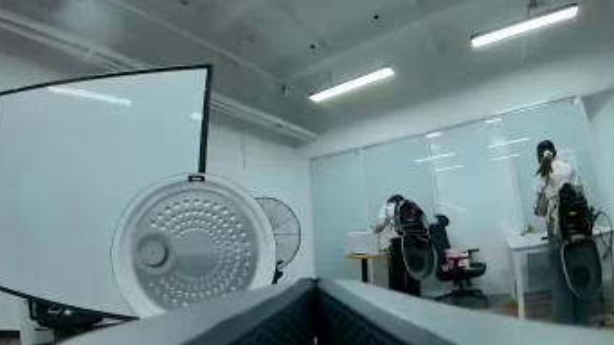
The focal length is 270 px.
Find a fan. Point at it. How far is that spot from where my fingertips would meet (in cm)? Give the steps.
Where the fingertips would meet: pixel (327, 272), depth ≈ 11.0 cm
Fan: pixel (285, 225), depth ≈ 274.1 cm
Forward = object depth − fingertip depth = 274.1 − 11.0 = 263.1 cm
Right of the fingertips ≈ -25.6 cm
Down from the fingertips ≈ 75.6 cm
Straight-line distance = √(forward² + right² + down²) = √(263.1² + (-25.6)² + 75.6²) = 274.9 cm
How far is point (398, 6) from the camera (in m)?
3.249
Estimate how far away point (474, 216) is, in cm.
325.1
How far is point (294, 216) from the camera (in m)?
2.740
